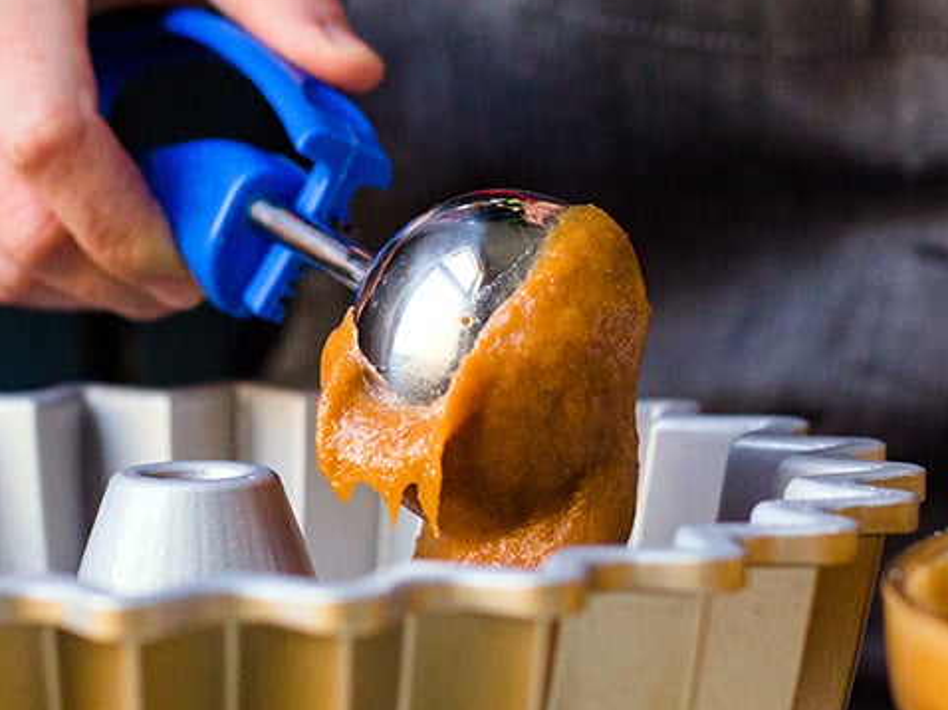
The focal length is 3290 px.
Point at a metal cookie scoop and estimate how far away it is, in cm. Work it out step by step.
Position in the image: (310, 203)
Opposite edges: (90, 44), (480, 326)
Size in the image = √((480 - 90)² + (326 - 44)²) = 481 px
True size ≈ 9.8 cm
Depth = focal length × true size / size in the image = 3290 × 9.8 / 481 = 67.0 cm
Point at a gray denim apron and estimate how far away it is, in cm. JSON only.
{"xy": [935, 169], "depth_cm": 87.8}
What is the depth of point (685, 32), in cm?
86.9
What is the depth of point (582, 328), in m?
0.61
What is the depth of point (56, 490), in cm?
69.7
